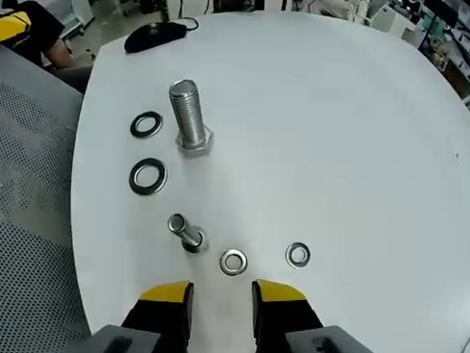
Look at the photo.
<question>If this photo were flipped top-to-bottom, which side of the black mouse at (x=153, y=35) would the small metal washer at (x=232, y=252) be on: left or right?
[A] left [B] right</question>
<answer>B</answer>
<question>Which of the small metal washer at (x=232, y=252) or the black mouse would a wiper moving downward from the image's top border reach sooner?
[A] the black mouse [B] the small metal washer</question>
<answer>A</answer>
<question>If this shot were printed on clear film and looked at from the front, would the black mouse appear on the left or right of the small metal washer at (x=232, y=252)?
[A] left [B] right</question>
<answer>A</answer>
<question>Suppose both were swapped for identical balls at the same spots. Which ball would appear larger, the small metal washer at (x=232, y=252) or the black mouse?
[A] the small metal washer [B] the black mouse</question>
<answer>A</answer>
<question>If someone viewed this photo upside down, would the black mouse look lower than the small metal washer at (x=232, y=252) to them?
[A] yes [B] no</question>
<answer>A</answer>
